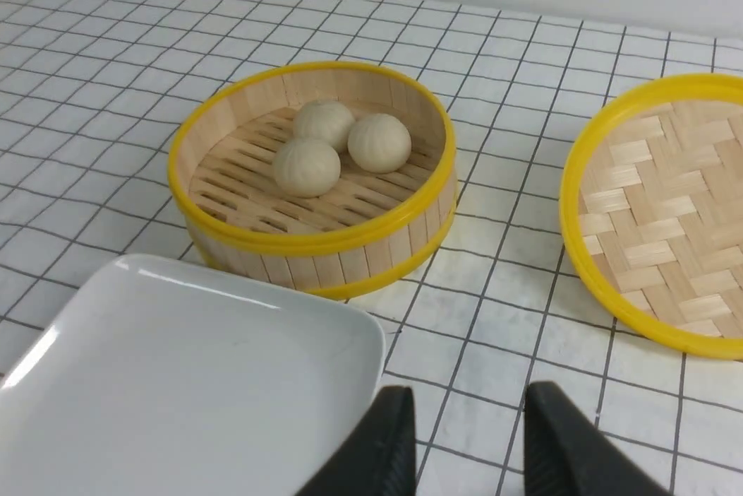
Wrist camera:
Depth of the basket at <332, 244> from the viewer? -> That's 433 mm.
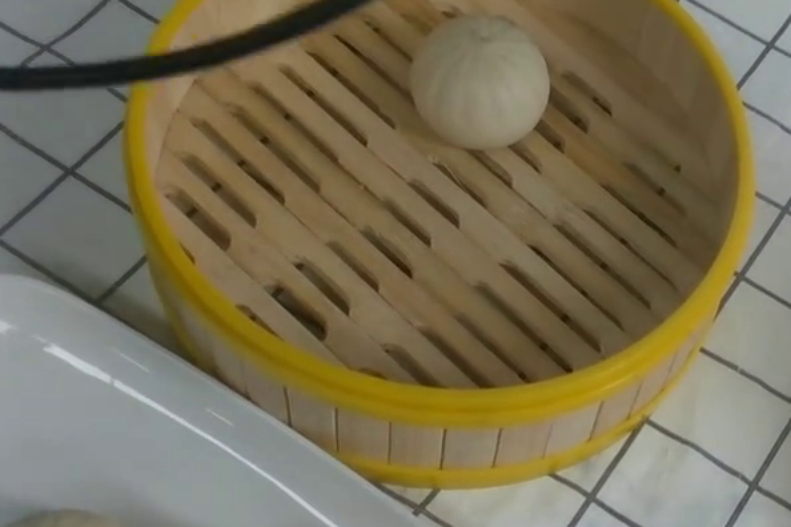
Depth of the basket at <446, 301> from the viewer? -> That's 439 mm.
